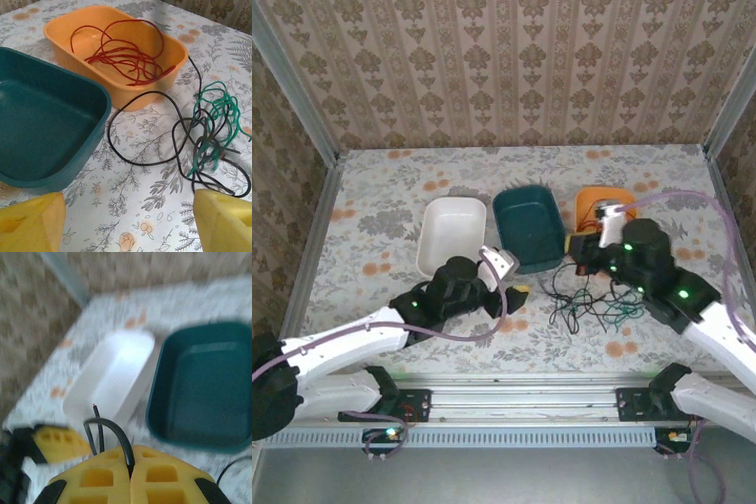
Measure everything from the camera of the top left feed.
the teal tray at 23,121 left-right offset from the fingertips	Left: 16 cm.
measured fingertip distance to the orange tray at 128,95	21 cm.
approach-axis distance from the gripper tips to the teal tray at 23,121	21 cm.
